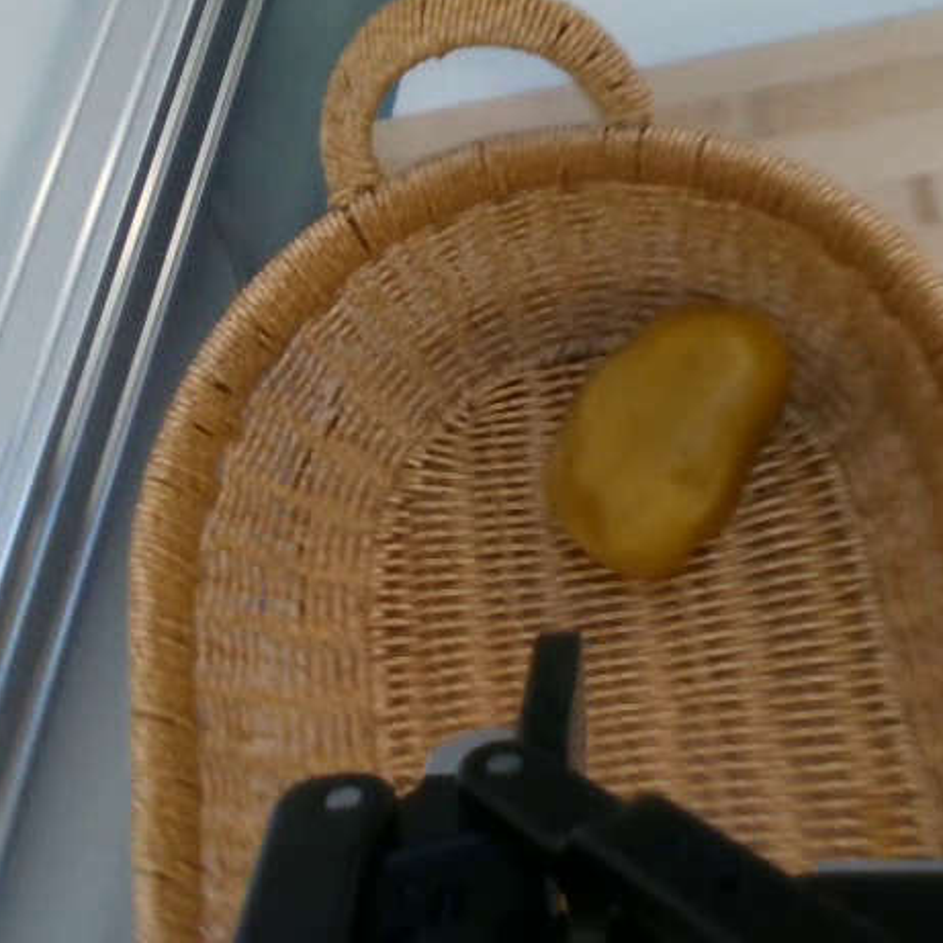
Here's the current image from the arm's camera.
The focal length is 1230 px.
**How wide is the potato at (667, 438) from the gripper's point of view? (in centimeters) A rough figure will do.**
Looks like 6 centimeters.

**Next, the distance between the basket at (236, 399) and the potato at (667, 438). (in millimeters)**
It comes to 145 millimeters.

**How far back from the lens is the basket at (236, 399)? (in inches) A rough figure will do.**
Around 16 inches.

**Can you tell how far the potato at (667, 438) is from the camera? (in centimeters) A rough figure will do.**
The potato at (667, 438) sits about 37 centimeters away.

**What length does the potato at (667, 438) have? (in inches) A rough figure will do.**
My estimate is 4 inches.

